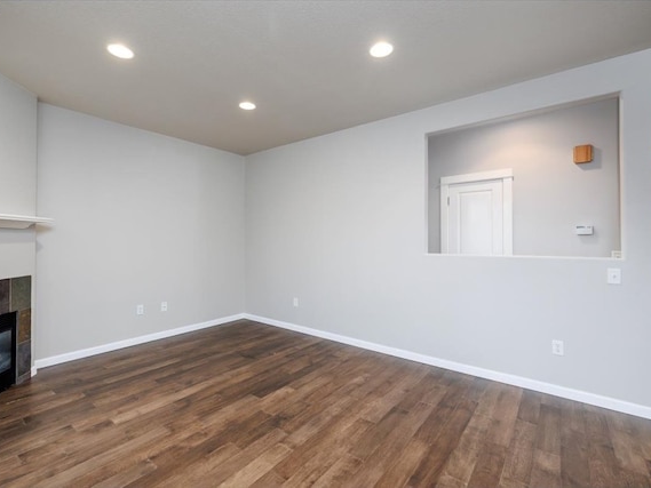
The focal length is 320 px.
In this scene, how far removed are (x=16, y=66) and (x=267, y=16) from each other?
2210 millimetres

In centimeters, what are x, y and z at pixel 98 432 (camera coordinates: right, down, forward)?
(-155, 129, 215)

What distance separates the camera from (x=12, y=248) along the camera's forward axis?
9.12 feet

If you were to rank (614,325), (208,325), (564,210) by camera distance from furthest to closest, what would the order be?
(208,325) → (564,210) → (614,325)

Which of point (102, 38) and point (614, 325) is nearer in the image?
point (102, 38)

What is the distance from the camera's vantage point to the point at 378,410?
99.7 inches

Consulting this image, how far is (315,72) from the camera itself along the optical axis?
108 inches

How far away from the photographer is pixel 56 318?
3.31 m

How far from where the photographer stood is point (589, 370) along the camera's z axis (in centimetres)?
273

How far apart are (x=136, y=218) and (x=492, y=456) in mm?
4250

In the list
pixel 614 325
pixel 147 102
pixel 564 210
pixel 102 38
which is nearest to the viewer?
pixel 102 38

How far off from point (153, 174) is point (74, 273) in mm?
1517

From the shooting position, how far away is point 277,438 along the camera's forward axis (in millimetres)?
2155

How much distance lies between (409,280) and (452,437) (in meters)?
1.69

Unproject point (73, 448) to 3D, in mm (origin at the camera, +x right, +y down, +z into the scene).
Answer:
(-1588, 1290, 1974)

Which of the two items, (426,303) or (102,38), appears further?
(426,303)

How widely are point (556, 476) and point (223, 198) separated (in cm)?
475

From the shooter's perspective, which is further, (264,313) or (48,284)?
(264,313)

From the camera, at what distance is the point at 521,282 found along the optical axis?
9.90 feet

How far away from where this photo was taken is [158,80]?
2803 mm

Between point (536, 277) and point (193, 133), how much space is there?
13.7 feet

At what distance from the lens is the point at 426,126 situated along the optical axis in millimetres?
3522

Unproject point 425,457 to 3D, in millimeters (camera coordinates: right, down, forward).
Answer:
(604, 1305, 2002)
